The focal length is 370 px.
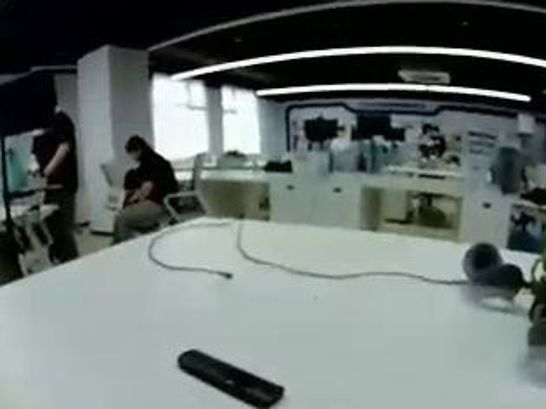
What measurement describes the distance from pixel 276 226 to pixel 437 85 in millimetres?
4716

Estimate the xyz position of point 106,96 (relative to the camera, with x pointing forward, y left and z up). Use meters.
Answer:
(3.588, 1.752, 1.246)

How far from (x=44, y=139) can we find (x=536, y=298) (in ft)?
9.147

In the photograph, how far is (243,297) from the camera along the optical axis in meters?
0.666

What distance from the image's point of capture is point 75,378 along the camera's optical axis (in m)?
0.386

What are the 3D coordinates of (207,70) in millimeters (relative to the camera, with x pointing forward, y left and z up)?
(4937, 876, 1946)

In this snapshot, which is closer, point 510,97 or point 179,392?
point 179,392

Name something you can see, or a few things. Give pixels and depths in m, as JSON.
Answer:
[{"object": "remote", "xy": [229, 378], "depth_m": 0.390}]

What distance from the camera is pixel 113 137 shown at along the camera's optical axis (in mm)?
3648

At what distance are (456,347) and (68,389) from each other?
1.795ft

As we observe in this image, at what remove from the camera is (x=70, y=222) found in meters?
2.336

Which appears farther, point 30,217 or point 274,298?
point 30,217

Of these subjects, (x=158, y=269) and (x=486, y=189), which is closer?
(x=158, y=269)

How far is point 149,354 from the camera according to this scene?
1.514 feet

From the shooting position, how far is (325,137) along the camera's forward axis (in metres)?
5.266

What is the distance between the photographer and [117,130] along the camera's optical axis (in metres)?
3.685

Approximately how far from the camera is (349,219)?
9.060 ft

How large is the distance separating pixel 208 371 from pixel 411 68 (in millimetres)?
5505
